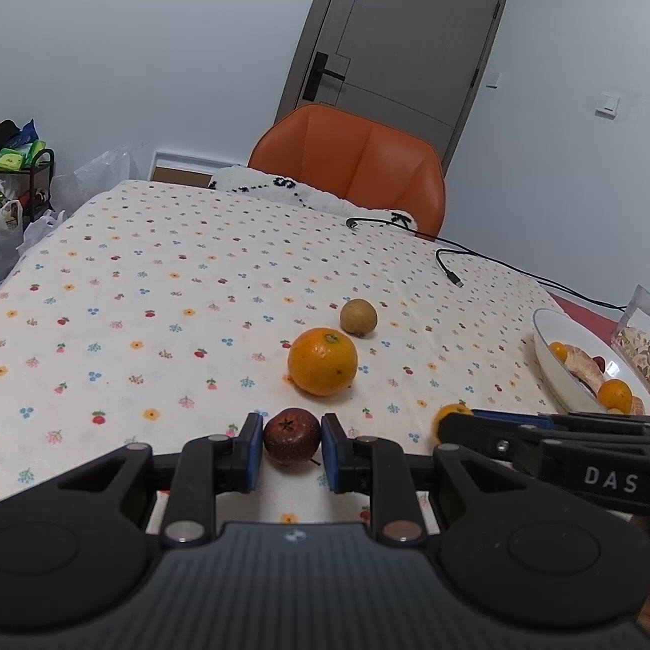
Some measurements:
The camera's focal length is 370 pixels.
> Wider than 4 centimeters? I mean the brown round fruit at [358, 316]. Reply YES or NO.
NO.
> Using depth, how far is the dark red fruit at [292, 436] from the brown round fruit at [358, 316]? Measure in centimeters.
14.0
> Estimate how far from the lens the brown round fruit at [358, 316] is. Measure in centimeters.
26.3
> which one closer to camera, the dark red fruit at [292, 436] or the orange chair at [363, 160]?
dark red fruit
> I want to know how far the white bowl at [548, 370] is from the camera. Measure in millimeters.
278
